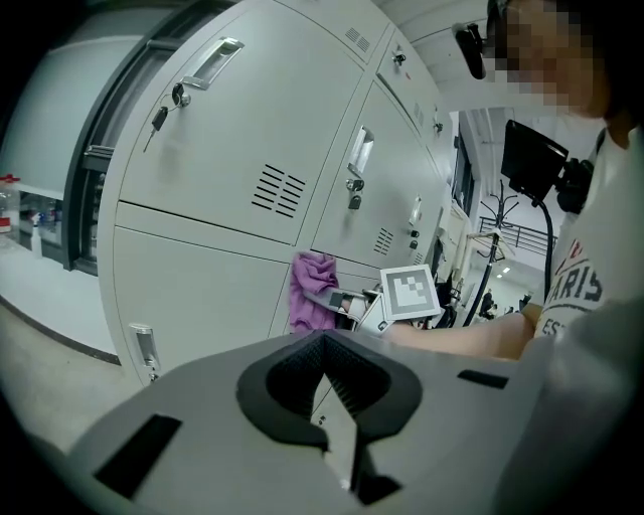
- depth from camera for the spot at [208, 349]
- The camera is 20 centimetres from the spot at [208, 349].
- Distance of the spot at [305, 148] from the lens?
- About 20 centimetres.
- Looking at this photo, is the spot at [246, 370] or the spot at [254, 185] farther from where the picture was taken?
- That would be the spot at [254, 185].
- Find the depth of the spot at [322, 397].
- Estimated at 49 centimetres.
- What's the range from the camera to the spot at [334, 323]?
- Close to 23 centimetres.
